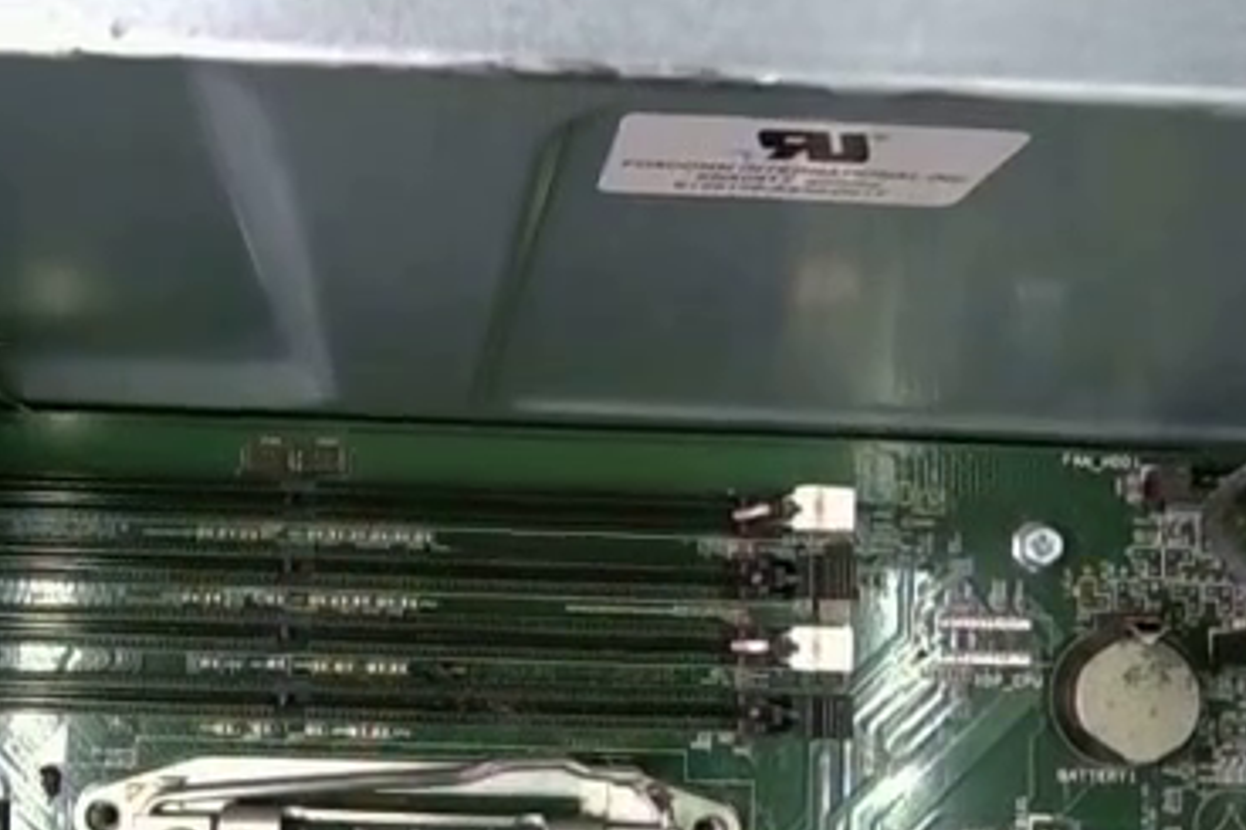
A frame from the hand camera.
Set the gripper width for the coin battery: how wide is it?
2.4 cm
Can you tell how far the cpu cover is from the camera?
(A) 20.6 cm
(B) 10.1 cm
A
